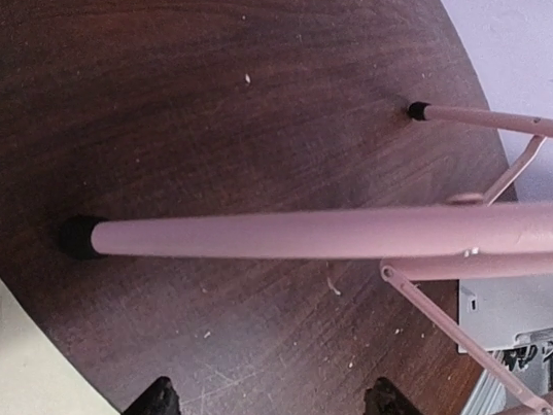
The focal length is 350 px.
Prompt: The spot at (390,337) — depth?
A. 19.6 inches
B. 10.4 inches
Response: B

Prompt: Check whether the distance from the camera to the spot at (415,383) exceeds 20 inches.
A. No
B. Yes
Response: A

Prompt: Is the spot at (426,172) located more distant from the camera compared to the spot at (135,229)?
A. Yes
B. No
Response: A

Prompt: distance camera the spot at (108,282)
A. 12.4 inches
B. 5.9 inches
C. 8.6 inches
D. 18.0 inches
Response: B

Prompt: which is nearer, the spot at (18,135) or the spot at (241,354)
A. the spot at (241,354)
B. the spot at (18,135)
Response: B

Prompt: What is the direct line distance between the spot at (426,172) and the spot at (415,383)?
A. 8.3 inches
B. 3.9 inches
Response: A

